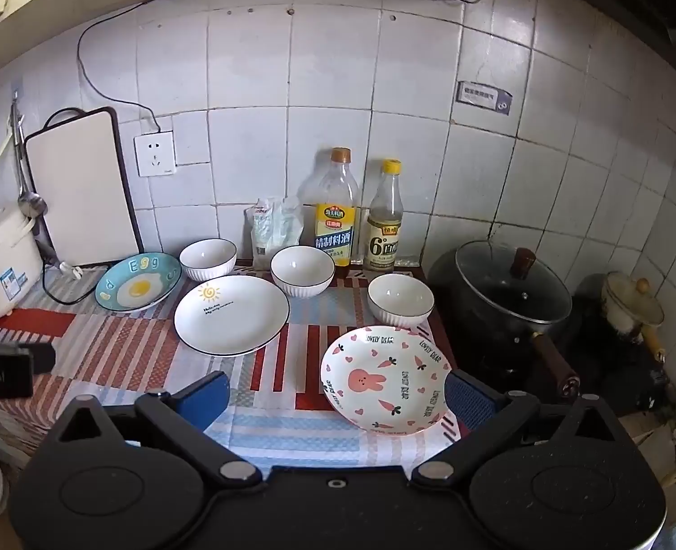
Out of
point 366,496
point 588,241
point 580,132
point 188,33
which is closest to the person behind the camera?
point 366,496

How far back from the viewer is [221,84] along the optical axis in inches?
19.75

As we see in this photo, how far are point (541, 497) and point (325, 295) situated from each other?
0.603 meters

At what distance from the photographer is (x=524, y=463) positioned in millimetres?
51

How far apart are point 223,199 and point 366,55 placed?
1.294ft

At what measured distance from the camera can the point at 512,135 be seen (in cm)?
57.2

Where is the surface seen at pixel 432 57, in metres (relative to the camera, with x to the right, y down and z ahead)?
(0.168, -0.396, 0.488)

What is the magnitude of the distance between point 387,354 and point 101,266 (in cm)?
68.9

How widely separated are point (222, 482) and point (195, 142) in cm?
64.5

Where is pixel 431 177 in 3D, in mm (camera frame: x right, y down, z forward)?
(187, -199, 634)

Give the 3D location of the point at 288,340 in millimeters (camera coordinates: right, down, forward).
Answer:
(-82, 108, 537)

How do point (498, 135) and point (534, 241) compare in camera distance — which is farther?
point (534, 241)

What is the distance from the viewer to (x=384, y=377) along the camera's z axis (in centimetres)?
48.2

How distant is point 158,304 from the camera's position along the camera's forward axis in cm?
57.6

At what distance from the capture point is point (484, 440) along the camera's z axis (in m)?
0.063

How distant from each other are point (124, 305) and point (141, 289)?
54 mm

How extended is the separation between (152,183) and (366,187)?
0.446 metres

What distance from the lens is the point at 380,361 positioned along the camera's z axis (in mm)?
507

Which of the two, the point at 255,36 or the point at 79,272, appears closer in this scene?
the point at 255,36

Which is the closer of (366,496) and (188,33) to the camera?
(366,496)

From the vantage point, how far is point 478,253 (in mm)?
609

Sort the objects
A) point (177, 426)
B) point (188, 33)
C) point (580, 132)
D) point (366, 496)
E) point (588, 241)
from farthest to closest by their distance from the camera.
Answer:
point (588, 241) → point (580, 132) → point (188, 33) → point (177, 426) → point (366, 496)

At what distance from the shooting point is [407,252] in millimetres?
736
